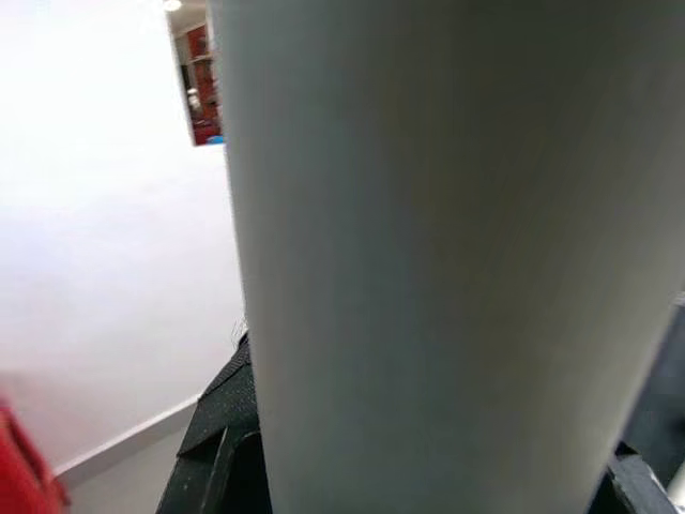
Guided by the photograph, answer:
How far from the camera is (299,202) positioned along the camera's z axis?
4.7cm

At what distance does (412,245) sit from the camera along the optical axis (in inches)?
1.74

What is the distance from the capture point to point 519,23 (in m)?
0.037

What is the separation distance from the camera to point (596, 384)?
5.3 cm

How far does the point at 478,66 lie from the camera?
38 millimetres

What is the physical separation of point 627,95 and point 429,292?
0.026 metres

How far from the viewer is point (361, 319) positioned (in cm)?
4.9

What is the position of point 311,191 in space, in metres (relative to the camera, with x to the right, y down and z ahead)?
(-0.003, -0.006, 0.046)

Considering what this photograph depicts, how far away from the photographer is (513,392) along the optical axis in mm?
50

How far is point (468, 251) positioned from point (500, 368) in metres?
0.015

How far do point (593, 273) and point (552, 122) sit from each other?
0.017 m

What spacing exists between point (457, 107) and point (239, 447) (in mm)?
54

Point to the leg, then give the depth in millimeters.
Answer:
[408, 268], 45 millimeters

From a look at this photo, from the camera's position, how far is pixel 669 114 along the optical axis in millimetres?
41

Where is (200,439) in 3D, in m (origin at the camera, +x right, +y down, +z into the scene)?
(-0.022, 0.029, 0.065)
